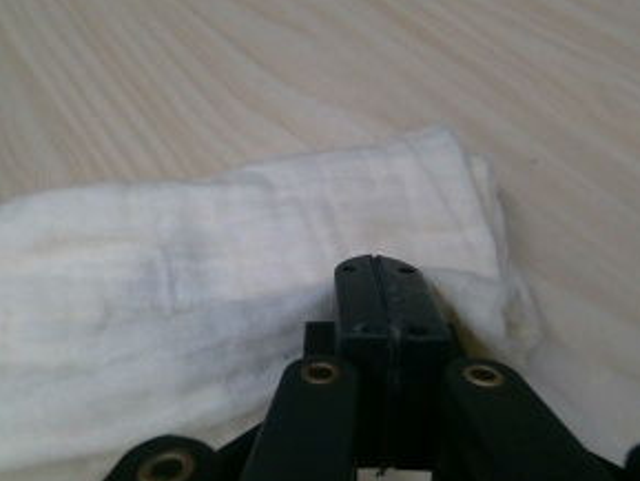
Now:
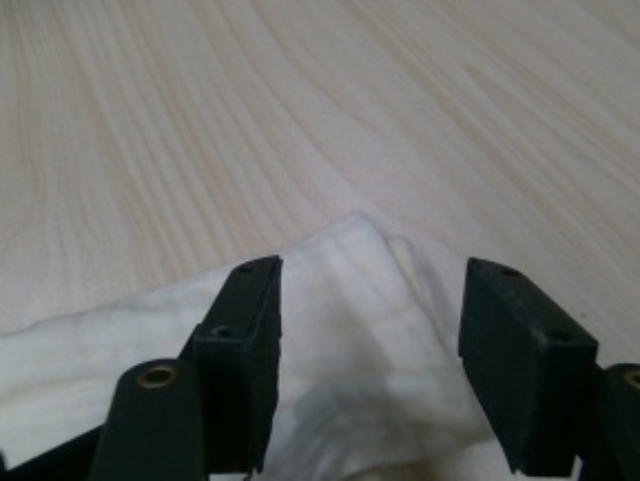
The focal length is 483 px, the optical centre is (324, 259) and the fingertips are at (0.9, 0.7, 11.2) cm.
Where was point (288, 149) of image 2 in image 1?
[222, 64]
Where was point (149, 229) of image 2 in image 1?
[83, 155]
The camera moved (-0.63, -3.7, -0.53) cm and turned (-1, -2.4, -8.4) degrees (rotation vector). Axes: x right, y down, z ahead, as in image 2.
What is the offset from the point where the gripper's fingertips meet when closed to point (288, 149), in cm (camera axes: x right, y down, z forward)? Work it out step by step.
Same point in image 1: (222, 64)
Lens distortion: small
With the camera's turn undone = (222, 64) rotated by (1, 2.4, 8.4) degrees = (272, 44)
Parallax in y = 44 - 149 = -105 px
Pixels from centre = 44 - 259 = -215 px
Depth = (focal length * move down - pixels from centre * move ahead) / parallax = (483 * (-3.7) - (-215) * (-0.53)) / (-105) = (-1787.1 - 113.95) / (-105) = -1901.05 / (-105) = 18.1 cm
Right of the camera = (x - centre x) * depth / focal length = (288 - 324) * 18.1 / 483 = -1.3 cm
Down from the camera = (y - centre y) * depth / focal length = (149 - 259) * 18.1 / 483 = -4.1 cm
From the fingertips = (right, down, depth) - fingertips = (-1.3, -4.1, 18.1) - (0.9, 0.7, 11.2) = (-2.2, -4.8, 6.9) cm
If I closed now, would that point be between the fingertips? no
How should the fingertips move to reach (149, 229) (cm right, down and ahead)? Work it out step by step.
Same point in image 1: (83, 155)
Lens distortion: small
With the camera's turn undone = (83, 155) rotated by (1, 2.4, 8.4) degrees = (125, 116)
Parallax in y = 116 - 229 = -113 px
Pixels from centre = 116 - 259 = -143 px
Depth = (focal length * move down - pixels from centre * move ahead) / parallax = (483 * (-3.7) - (-143) * (-0.53)) / (-113) = (-1787.1 - 75.79) / (-113) = -1862.89 / (-113) = 16.5 cm
Right of the camera = (x - centre x) * depth / focal length = (149 - 324) * 16.5 / 483 = -6.0 cm
Down from the camera = (y - centre y) * depth / focal length = (229 - 259) * 16.5 / 483 = -1.0 cm
From the fingertips = (right, down, depth) - fingertips = (-6.0, -1.0, 16.5) - (0.9, 0.7, 11.2) = (-6.9, -1.7, 5.3) cm
If I closed now, would that point be between the fingertips? no
